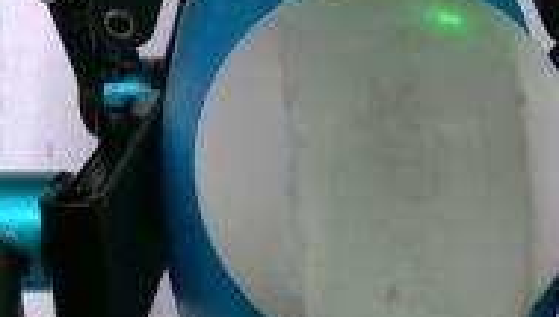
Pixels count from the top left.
* **the white cap at pixel (x=388, y=199) vs the spot at pixel (x=548, y=309) farther:** the spot at pixel (x=548, y=309)
* **the spot at pixel (x=36, y=93) depth (from camera):** 12 in
* **distance camera to the spot at pixel (x=7, y=238):** 3 in
